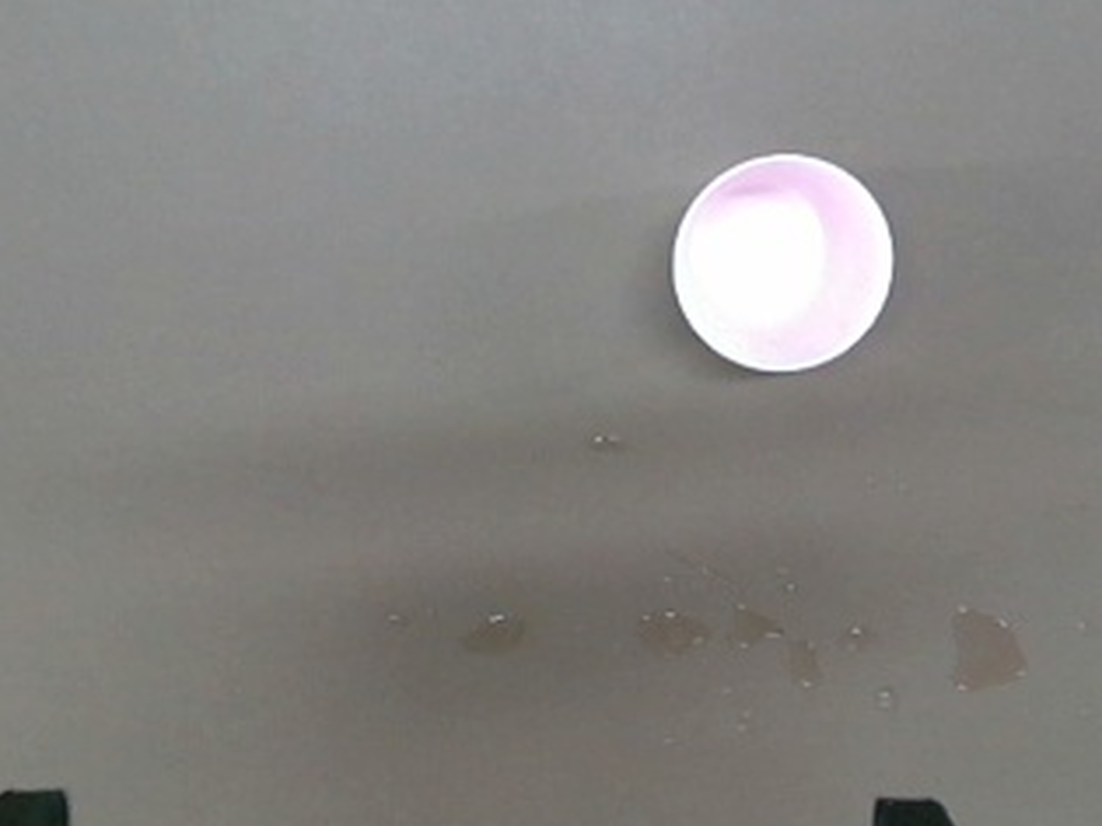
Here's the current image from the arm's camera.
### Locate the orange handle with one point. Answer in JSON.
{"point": null}

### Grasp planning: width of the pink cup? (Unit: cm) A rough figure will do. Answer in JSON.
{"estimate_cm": 9}

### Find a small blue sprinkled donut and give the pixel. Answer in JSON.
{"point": null}

